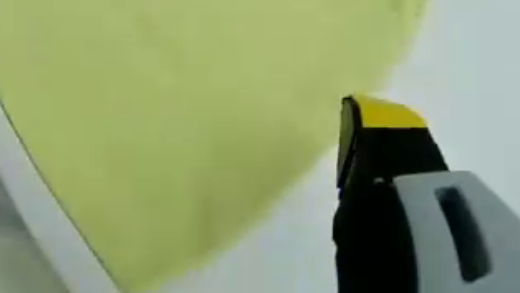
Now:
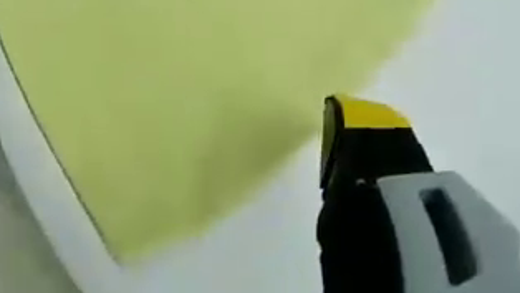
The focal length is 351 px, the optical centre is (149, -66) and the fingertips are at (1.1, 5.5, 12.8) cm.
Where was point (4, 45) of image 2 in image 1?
[3, 103]
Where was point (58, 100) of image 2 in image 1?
[58, 154]
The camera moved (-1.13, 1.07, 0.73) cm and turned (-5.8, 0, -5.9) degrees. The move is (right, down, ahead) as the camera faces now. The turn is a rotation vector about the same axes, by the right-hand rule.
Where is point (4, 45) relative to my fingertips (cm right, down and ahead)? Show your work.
Match in image 1: (3, 103)
Lens distortion: too large to triangulate
Estimated depth ~ 15.2 cm
Right of the camera ~ -7.0 cm
Down from the camera ~ 5.3 cm
From the fingertips = (right, down, depth) - fingertips = (-7.0, 5.3, 15.2) - (1.1, 5.5, 12.8) = (-8.1, -0.2, 2.4) cm
Between the fingers? no
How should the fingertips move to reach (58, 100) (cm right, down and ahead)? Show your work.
Match in image 1: (58, 154)
Lens distortion: too large to triangulate
Estimated depth ~ 13.4 cm
Right of the camera ~ -3.9 cm
Down from the camera ~ 7.1 cm
From the fingertips = (right, down, depth) - fingertips = (-3.9, 7.1, 13.4) - (1.1, 5.5, 12.8) = (-5.0, 1.6, 0.6) cm
Between the fingers? no
